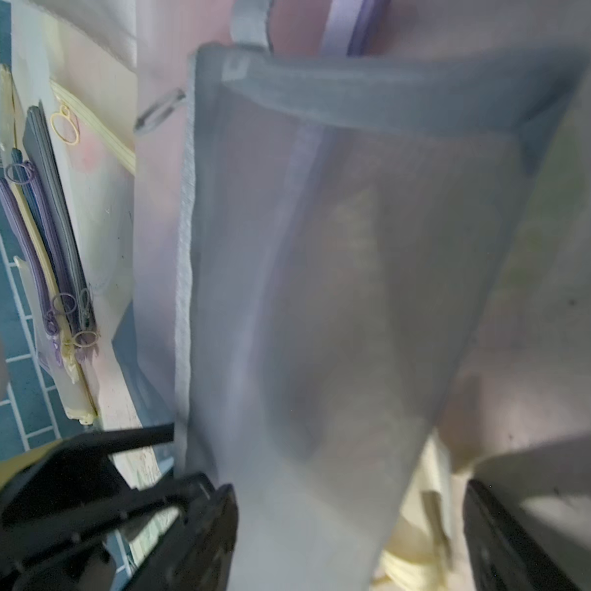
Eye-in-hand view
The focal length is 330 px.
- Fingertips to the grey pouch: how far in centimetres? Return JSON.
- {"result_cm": 8.3}
